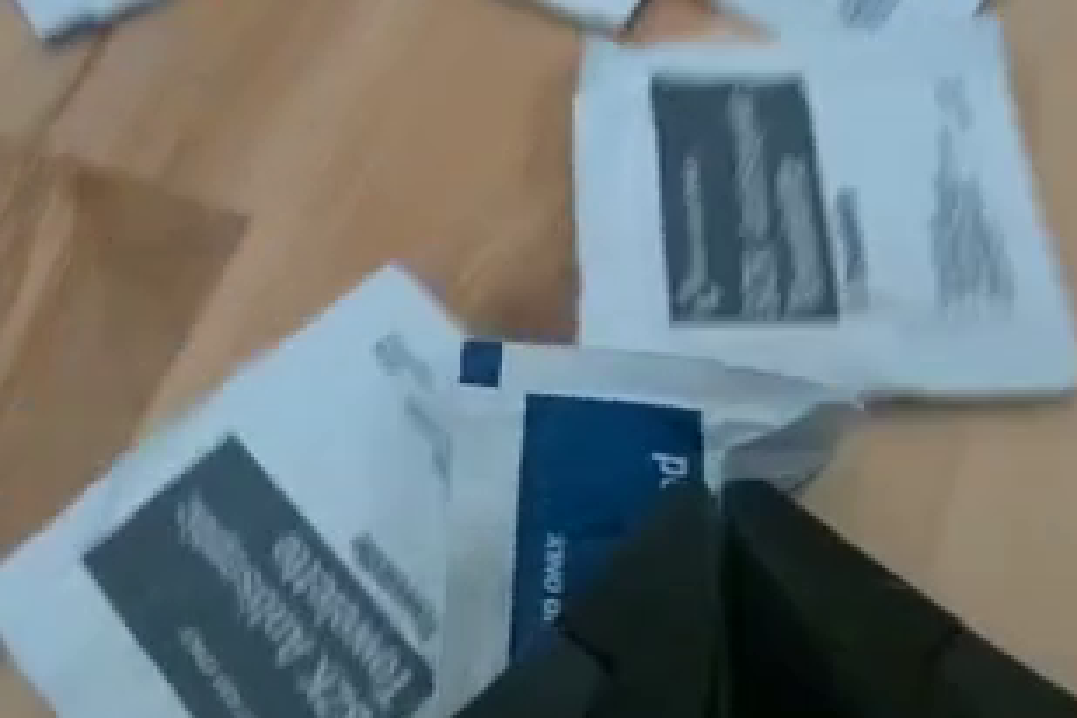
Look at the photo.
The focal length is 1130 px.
Prompt: Tell me the width of the square packet at x=810, y=231 in the real world.
Response: 5.5 cm.

Prompt: I want to know how far the square packet at x=810, y=231 is from the camera.
Response: 13.3 cm.

